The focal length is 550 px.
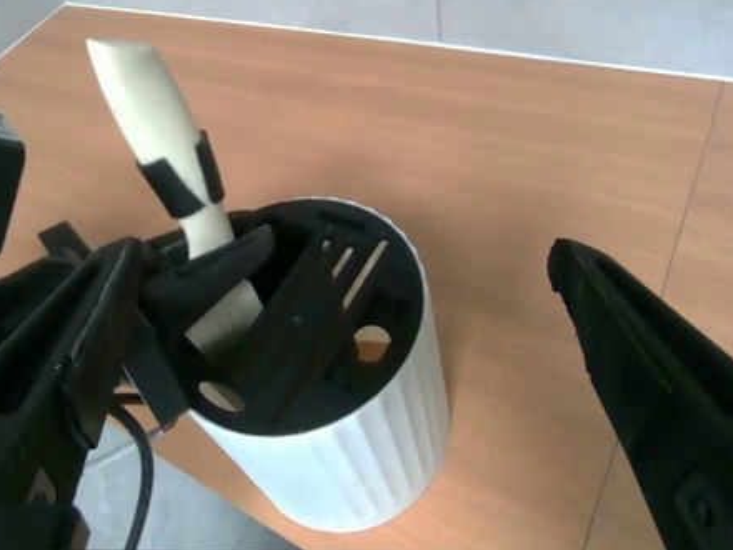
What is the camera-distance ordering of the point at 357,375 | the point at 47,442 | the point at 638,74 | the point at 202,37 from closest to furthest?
1. the point at 47,442
2. the point at 357,375
3. the point at 638,74
4. the point at 202,37

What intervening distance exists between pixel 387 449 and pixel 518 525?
0.509 feet

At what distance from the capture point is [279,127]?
2.355 ft

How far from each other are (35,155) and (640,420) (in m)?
0.90

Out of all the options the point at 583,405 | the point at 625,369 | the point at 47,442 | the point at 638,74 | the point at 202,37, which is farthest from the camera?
the point at 202,37

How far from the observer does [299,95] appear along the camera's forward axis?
752 mm

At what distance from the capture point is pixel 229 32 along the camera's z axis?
84.9 centimetres

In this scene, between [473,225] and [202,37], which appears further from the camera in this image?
[202,37]

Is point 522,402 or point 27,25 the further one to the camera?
point 27,25

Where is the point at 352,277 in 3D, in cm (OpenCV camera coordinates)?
(-0.9, 0.1, 30.8)

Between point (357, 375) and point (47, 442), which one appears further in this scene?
point (357, 375)

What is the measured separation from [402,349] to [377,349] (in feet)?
0.06

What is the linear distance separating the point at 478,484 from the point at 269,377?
225 mm

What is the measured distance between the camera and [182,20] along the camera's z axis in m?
0.89

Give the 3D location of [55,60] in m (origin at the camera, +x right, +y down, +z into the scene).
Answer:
(-0.576, -0.398, 0.947)

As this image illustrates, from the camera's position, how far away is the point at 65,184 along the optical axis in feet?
2.40

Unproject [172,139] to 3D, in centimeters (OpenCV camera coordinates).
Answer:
(-9.0, -6.3, 24.3)

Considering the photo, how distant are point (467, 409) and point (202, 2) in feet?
2.44

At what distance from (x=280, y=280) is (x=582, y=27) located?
1.598ft

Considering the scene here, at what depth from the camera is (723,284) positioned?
1.618 ft

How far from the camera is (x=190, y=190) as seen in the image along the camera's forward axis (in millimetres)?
257

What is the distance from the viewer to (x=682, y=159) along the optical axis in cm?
57.5

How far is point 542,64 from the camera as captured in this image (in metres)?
0.66
